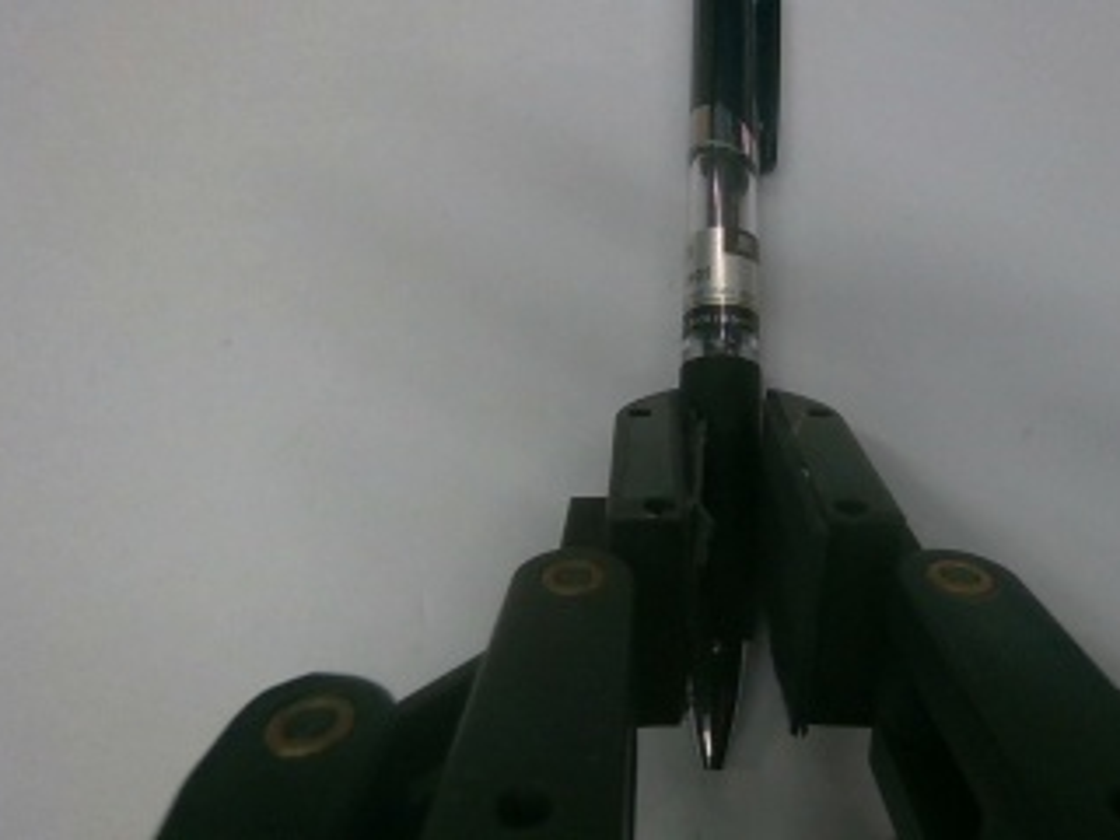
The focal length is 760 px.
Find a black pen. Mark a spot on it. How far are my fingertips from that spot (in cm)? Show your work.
Where the fingertips would meet: at (706, 463), depth ≈ 11.2 cm
Black pen: at (705, 372), depth ≈ 9.5 cm
Forward = object depth - fingertip depth = 9.5 - 11.2 = -1.7 cm
Right of the fingertips ≈ -0.1 cm
Down from the fingertips ≈ -1.2 cm
Total distance = √(forward² + right² + down²) = √((-1.7)² + (-0.1)² + (-1.2)²) = 2.1 cm
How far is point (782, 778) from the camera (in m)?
0.109
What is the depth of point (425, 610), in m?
0.111
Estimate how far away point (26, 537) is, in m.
0.115
